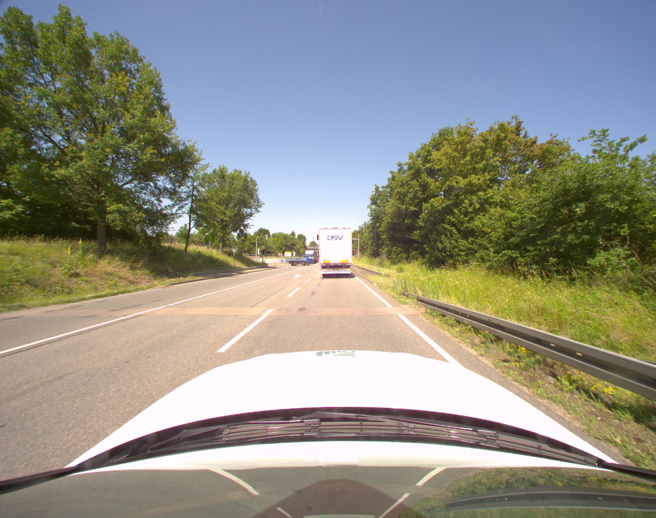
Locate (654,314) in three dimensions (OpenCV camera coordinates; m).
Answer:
(6.08, 1.06, 4.64)

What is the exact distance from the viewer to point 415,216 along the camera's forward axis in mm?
23284

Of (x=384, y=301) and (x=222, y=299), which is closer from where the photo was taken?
(x=384, y=301)

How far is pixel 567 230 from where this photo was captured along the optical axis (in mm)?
7707

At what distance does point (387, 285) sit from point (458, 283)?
132 inches

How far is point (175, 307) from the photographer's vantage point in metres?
7.73

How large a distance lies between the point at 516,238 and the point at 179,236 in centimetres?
8276

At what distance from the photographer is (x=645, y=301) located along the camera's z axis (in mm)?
5168

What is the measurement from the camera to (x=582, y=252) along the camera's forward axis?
721cm

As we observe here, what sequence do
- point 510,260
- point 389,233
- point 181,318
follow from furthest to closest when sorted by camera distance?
point 389,233, point 510,260, point 181,318

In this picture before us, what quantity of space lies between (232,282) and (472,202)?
1554 centimetres

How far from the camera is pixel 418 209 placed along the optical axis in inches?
945

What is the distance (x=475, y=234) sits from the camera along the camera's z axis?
13.4 meters

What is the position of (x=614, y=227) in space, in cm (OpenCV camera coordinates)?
(919, -96, 799)

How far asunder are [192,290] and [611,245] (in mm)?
16560

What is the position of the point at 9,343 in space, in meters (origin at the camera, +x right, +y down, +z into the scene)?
(-5.97, 1.56, 4.54)

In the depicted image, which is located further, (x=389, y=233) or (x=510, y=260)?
(x=389, y=233)

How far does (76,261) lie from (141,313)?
470 inches

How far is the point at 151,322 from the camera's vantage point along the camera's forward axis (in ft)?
19.6

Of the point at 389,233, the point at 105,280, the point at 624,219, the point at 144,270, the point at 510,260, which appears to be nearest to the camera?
the point at 624,219

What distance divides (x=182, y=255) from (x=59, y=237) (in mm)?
10547

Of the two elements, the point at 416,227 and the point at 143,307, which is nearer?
the point at 143,307

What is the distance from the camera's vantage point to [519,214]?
9161mm
